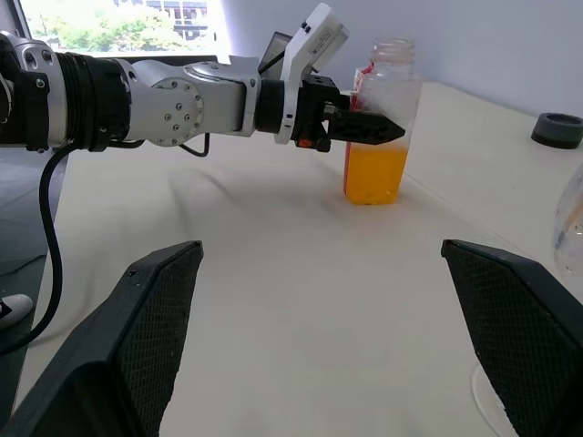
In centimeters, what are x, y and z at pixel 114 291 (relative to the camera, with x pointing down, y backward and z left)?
(1.4, -6.9, 3.3)

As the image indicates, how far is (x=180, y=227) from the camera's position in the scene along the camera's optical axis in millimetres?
350

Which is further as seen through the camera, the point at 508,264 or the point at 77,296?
the point at 77,296

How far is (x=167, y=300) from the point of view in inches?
2.97

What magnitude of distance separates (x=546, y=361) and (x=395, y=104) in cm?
31.2

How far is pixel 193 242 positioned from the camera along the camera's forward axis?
0.322 feet

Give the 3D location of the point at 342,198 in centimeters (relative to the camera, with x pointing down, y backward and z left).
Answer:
(-2.3, -40.3, -6.4)

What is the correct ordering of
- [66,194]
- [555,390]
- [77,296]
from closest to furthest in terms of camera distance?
[555,390], [77,296], [66,194]

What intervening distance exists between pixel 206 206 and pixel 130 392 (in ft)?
1.09

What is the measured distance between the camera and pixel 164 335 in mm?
74

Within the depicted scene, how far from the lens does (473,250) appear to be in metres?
0.09

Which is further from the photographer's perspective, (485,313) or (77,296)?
(77,296)

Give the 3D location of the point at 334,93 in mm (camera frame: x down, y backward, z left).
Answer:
(-116, -327, -45)

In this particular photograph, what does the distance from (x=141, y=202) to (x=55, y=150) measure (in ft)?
0.34

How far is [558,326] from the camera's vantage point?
0.201ft

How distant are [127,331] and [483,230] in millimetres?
381

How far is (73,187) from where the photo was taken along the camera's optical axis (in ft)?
1.34

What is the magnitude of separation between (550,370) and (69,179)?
48.0 centimetres

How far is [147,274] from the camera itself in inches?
2.88

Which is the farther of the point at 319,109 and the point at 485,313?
the point at 319,109

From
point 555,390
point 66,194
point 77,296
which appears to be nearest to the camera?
point 555,390

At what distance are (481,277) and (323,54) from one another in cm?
27.1

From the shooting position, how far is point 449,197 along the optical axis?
1.368 feet
